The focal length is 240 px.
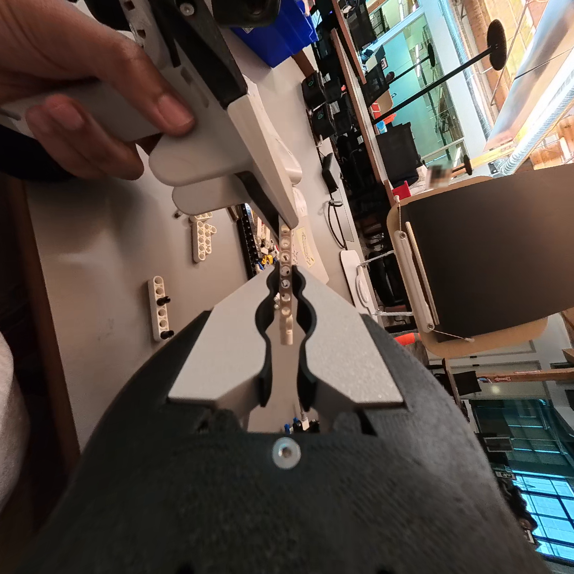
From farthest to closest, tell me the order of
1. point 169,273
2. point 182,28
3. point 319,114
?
point 319,114, point 169,273, point 182,28

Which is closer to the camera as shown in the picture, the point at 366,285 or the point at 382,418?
the point at 382,418

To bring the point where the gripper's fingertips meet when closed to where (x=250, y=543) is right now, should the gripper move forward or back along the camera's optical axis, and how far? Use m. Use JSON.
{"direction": "back", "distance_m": 0.114}

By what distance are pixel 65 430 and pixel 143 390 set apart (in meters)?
0.11

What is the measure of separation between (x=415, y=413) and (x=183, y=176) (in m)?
0.13

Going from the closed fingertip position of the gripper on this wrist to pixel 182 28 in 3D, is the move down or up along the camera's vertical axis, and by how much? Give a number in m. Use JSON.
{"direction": "up", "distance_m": 0.096}

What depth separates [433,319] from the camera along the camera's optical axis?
481 mm

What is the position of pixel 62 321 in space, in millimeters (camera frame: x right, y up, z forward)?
(-125, -19, 134)

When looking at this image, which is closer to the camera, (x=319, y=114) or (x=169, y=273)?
(x=169, y=273)

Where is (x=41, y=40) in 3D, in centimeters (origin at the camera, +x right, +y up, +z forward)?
(-9.9, 9.9, 9.7)

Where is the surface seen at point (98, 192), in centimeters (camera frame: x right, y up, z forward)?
(-13.1, 6.6, 16.7)

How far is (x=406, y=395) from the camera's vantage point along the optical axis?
6.5 cm

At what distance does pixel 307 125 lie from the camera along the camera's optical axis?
62.3cm

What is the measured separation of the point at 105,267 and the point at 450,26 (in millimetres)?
7595

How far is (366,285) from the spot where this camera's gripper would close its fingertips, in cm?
58.3

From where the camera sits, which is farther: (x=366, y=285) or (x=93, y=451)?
(x=366, y=285)

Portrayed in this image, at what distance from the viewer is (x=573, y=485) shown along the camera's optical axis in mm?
4743

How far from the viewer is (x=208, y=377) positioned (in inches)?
2.73

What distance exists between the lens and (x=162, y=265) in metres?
0.19

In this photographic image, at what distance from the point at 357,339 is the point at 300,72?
2.932 feet

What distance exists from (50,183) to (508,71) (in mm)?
7250

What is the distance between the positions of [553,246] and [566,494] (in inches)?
303.53

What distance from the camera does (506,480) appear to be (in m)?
1.88

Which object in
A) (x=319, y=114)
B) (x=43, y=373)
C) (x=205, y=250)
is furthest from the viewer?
(x=319, y=114)

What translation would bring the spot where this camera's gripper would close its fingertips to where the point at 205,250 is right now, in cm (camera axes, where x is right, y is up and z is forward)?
(-7.5, 1.9, 7.0)

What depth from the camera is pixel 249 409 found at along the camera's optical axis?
7.3 centimetres

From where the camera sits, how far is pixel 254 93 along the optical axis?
396 millimetres
